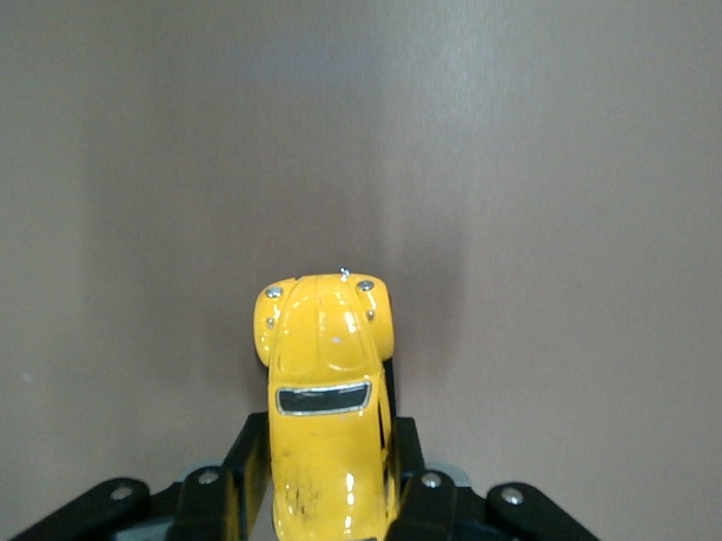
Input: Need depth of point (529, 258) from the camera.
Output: 0.170 m
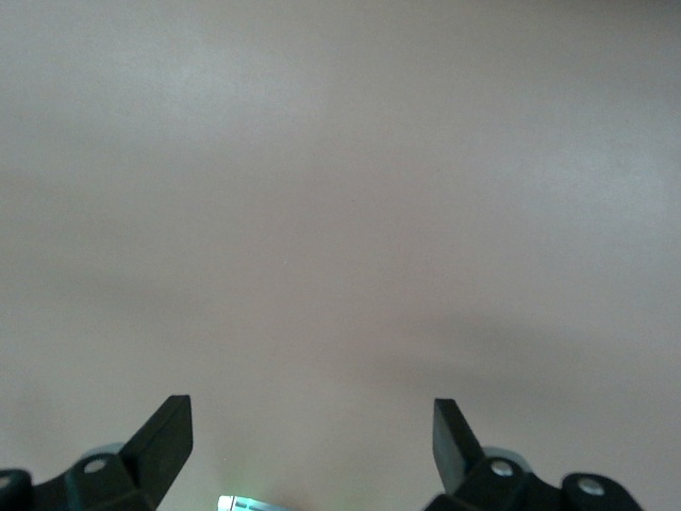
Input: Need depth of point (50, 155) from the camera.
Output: 0.559 m
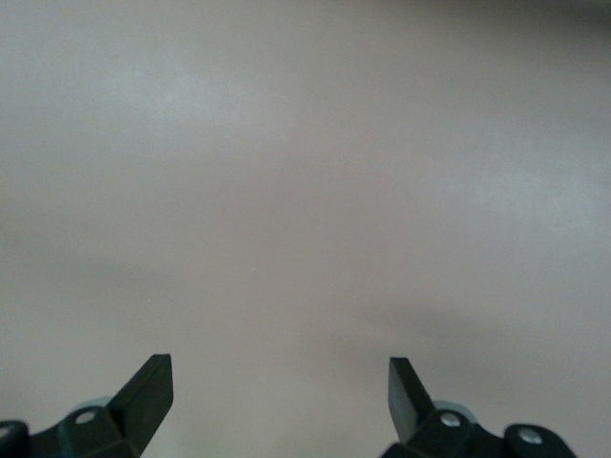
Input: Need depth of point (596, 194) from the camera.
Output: 0.534 m
